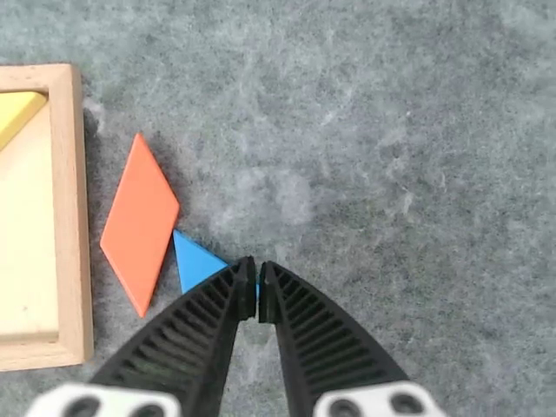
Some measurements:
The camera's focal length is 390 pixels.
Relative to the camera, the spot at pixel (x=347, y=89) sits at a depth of 176 millimeters.
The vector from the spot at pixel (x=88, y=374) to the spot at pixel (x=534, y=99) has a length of 232 millimeters.
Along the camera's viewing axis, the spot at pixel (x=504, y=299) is 177 millimeters out.
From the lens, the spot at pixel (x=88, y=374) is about 163 millimeters away.
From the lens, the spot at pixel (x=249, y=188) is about 172 millimeters away.
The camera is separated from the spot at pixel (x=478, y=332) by 175 millimeters.
